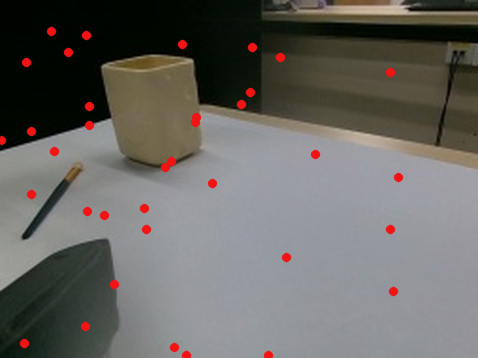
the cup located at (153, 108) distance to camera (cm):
44
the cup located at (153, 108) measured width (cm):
10
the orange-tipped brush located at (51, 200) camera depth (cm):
41
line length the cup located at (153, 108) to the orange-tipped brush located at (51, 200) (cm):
14
